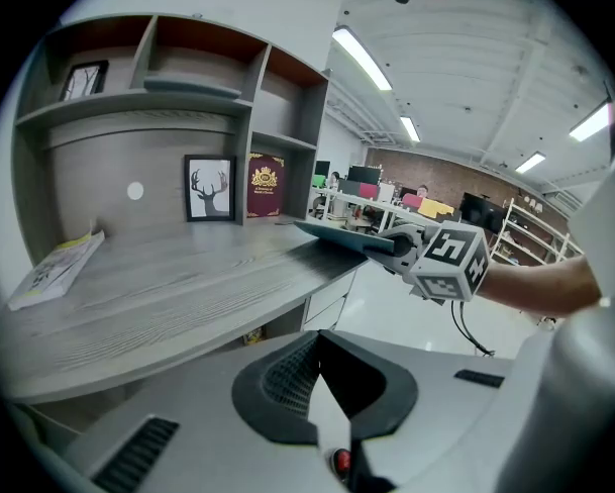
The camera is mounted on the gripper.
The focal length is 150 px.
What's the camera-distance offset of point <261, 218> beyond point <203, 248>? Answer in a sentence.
From the viewpoint, point <261, 218> is farther than point <203, 248> by approximately 0.254 metres.
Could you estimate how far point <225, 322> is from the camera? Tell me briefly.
The distance from the camera to point <225, 322> is 0.151 metres.
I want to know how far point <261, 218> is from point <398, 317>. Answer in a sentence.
A string stretched from point <261, 218> to point <398, 317> would measure 1.347 metres.
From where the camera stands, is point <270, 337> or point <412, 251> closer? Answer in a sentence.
Between point <412, 251> and point <270, 337>, the nearer to the camera turns out to be point <412, 251>.
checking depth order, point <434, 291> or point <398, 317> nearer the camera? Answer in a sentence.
In this photo, of point <434, 291> and point <398, 317>, the one closer to the camera is point <434, 291>.
